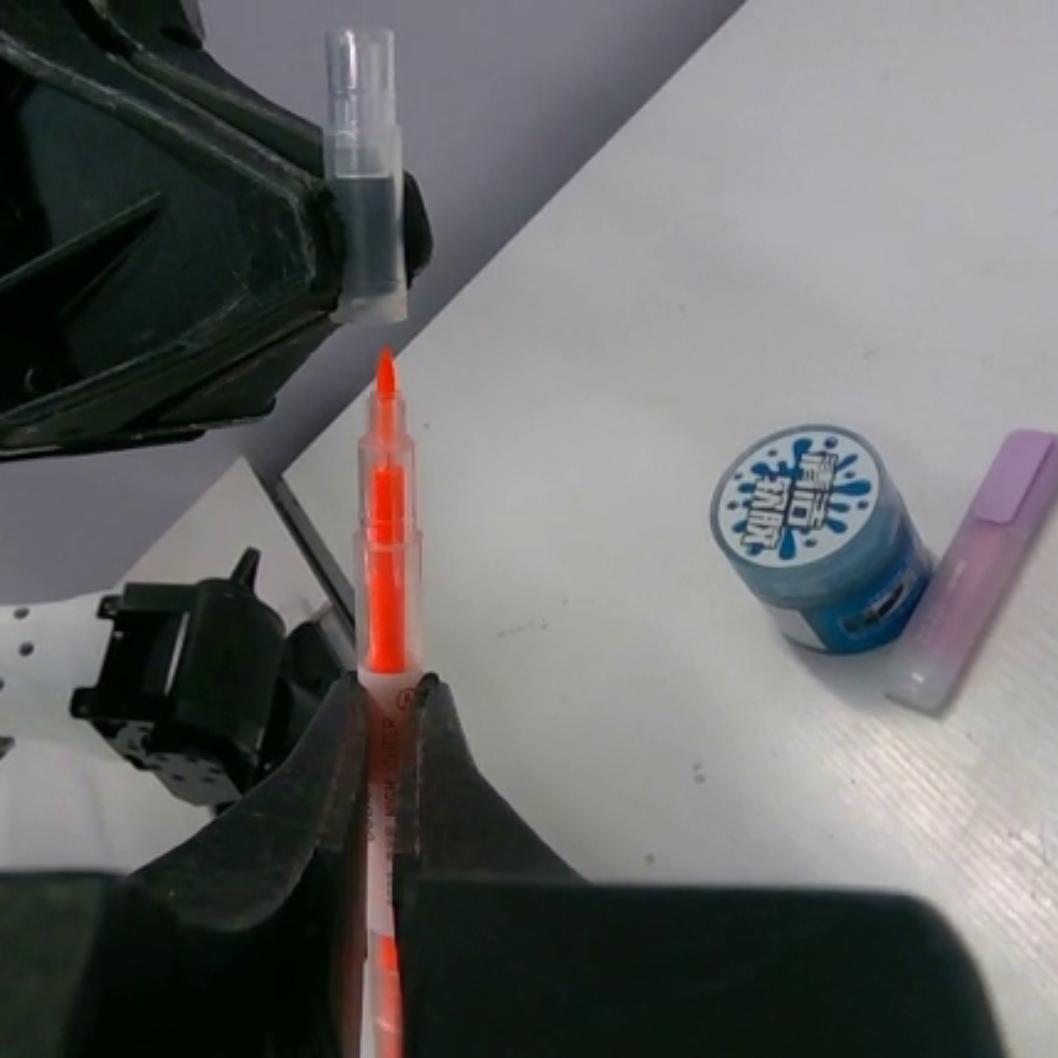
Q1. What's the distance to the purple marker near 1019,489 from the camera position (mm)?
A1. Approx. 357 mm

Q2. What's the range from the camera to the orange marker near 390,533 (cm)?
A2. Approx. 13.2 cm

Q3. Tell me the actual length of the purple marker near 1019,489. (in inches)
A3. Approx. 4.5 in

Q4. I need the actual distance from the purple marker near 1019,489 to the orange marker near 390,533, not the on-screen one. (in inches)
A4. Approx. 12.6 in

